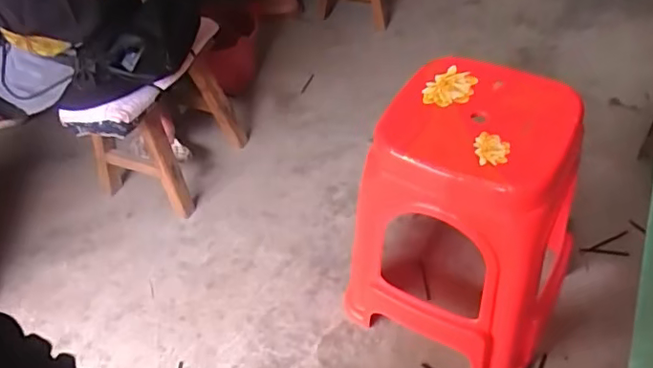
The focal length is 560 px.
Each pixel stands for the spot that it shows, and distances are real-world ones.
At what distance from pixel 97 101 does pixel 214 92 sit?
37.6 cm

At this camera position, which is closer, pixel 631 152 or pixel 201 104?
pixel 631 152

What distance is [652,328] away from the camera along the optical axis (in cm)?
48.3

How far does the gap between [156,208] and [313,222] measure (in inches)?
16.74

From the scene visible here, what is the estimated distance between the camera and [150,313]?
1245mm

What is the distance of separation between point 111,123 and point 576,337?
3.413 ft

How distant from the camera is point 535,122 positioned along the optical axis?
0.843 meters

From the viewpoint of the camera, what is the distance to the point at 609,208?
1.334m

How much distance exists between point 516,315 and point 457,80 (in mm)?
412

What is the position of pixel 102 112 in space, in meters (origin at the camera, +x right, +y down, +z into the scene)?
(-0.464, -0.149, 1.179)

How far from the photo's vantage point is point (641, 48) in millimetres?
1565

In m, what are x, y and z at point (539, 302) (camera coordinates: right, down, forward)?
(0.364, 0.202, 0.947)

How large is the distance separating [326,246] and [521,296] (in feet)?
1.693

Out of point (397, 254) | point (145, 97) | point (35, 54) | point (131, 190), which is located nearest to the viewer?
point (35, 54)

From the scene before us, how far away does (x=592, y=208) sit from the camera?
133.6 cm

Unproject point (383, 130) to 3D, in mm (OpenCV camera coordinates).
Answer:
(91, -84, 883)

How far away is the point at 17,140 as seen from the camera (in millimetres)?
1756

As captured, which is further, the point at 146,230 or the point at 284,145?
the point at 284,145

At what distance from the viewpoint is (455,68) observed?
38.07 inches

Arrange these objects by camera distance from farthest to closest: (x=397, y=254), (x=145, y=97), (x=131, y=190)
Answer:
(x=131, y=190) > (x=397, y=254) > (x=145, y=97)

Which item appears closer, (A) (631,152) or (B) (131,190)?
(A) (631,152)

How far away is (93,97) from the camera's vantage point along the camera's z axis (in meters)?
1.137

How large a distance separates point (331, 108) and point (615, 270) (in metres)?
0.852
